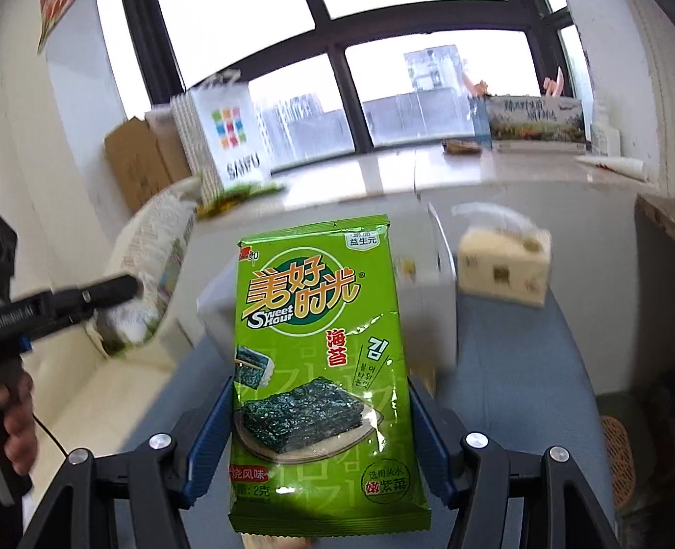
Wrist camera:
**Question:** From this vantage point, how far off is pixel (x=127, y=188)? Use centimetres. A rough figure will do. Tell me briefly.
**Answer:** The estimated depth of pixel (x=127, y=188) from the camera is 80 centimetres.

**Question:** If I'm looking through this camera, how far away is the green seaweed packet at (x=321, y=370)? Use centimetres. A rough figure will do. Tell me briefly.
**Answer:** Looking through the camera, the green seaweed packet at (x=321, y=370) is about 11 centimetres away.

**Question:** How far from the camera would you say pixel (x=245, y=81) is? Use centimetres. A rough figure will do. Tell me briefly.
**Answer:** Seen from the camera, pixel (x=245, y=81) lies at a depth of 96 centimetres.

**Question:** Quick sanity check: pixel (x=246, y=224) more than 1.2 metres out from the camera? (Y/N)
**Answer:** N.

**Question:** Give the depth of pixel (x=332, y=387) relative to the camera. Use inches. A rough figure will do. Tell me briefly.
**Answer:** From the viewpoint of this photo, pixel (x=332, y=387) is 4 inches away.

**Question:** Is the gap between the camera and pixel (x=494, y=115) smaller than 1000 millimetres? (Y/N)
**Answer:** Y.

